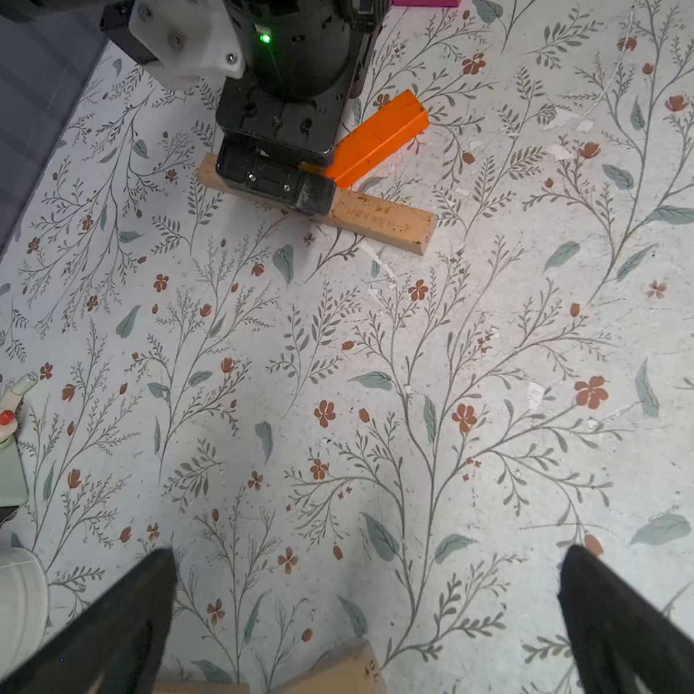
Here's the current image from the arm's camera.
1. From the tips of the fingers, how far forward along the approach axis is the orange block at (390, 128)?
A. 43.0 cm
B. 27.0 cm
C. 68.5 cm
B
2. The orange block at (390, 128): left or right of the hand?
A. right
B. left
A
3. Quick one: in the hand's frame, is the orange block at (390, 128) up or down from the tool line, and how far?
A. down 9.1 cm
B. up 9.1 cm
B
